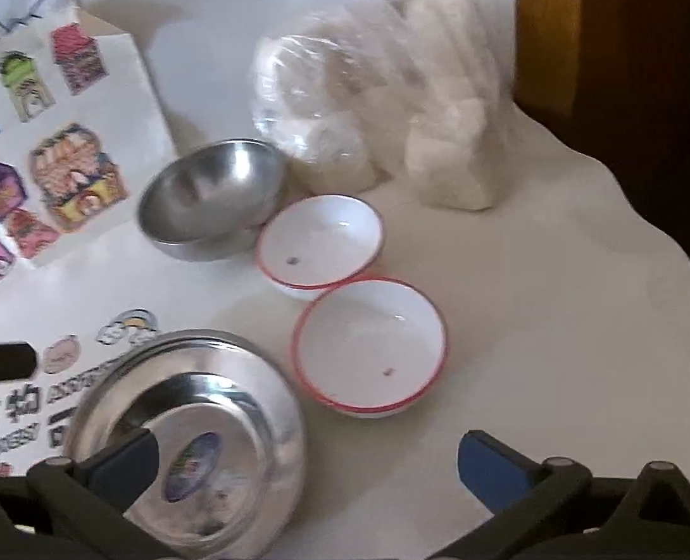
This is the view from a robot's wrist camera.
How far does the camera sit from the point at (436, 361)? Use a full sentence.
Measured from the camera, the point at (436, 361) is 270 mm away.
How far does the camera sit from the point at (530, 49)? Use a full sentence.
Measured from the camera, the point at (530, 49) is 406 mm away.
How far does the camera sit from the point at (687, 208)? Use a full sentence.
Measured from the camera, the point at (687, 208) is 506 mm away.
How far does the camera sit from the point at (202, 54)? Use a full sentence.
Measured from the camera, the point at (202, 54) is 371 mm away.
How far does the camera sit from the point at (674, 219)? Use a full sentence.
Measured from the camera, the point at (674, 219) is 513 mm away.
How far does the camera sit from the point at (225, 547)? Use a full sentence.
Measured from the camera, the point at (225, 547) is 216 mm away.
